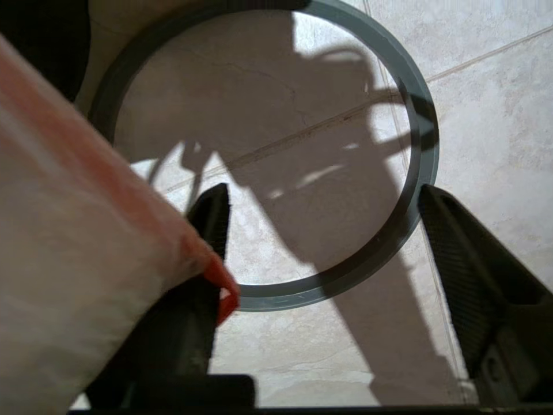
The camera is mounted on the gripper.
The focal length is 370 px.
Estimate the distance between the camera and the point at column 79, row 37. Answer in millimeters. 218
dist the point at column 330, row 188 to the point at column 330, row 352, in millimeters? 208
Need the camera-distance difference: the point at column 355, row 346 minus the point at column 370, row 53. Answer in millimeters. 162
Give me the depth of the point at column 281, row 331. Answer in millimeters. 378
Given 170 mm, is the point at column 330, row 352 nearer the camera than that? Yes or no? No
farther from camera: the point at column 330, row 188 than the point at column 334, row 293? Yes or no? No
